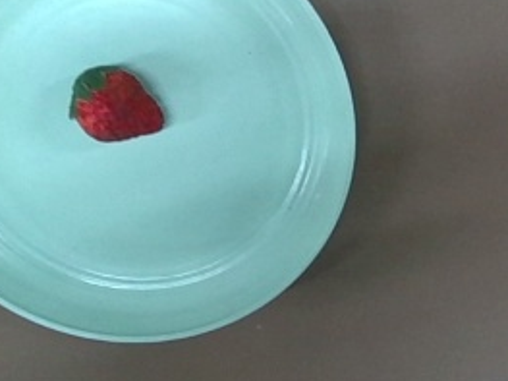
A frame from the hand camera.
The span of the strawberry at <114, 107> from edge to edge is 3 cm.
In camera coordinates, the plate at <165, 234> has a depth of 36 cm.
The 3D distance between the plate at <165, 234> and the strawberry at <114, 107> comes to 7 cm.
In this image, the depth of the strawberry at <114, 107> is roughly 31 cm.
